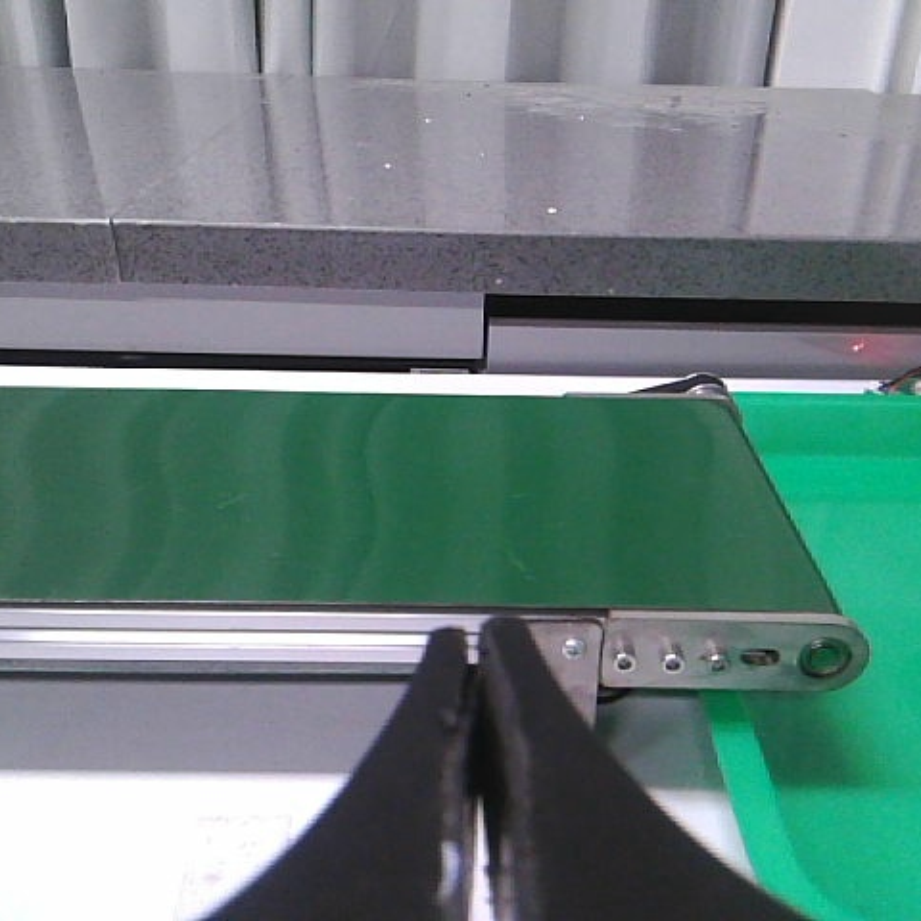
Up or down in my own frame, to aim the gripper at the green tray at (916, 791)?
down

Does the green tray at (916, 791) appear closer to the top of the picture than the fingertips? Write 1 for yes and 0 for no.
0

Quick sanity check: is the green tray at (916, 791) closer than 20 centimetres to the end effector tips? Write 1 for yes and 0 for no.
0

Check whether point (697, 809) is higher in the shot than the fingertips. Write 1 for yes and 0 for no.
0

